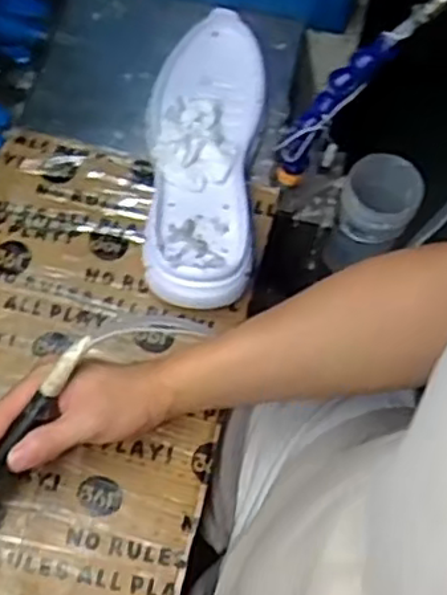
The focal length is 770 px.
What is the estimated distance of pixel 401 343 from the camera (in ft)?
1.70

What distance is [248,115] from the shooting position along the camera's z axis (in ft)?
2.36

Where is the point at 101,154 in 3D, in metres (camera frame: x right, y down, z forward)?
(-0.110, -0.127, 0.695)

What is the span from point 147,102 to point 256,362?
0.30 m

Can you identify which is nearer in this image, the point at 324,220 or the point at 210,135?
the point at 210,135

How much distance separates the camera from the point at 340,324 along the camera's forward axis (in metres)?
0.52

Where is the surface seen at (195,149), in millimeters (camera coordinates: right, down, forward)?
(-25, -123, 661)

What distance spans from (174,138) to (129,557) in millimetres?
351

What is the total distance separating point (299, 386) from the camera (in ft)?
1.78

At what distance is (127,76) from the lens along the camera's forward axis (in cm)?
74.7

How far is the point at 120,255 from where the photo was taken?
0.66 meters

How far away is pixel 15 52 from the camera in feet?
2.62

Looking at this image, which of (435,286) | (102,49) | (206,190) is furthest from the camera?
(102,49)

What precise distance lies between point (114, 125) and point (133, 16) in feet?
0.44

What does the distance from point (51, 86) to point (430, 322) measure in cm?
43.5

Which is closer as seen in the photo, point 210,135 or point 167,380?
point 167,380

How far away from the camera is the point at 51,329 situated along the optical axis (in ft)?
2.02

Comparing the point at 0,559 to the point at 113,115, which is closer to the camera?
the point at 0,559

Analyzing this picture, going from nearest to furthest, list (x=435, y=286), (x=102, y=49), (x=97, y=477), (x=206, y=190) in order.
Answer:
(x=435, y=286) → (x=97, y=477) → (x=206, y=190) → (x=102, y=49)

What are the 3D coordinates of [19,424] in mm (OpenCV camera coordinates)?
(-137, 86, 500)

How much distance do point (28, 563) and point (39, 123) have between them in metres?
0.40

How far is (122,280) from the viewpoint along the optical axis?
64.5 centimetres

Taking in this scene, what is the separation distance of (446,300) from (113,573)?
0.977 feet
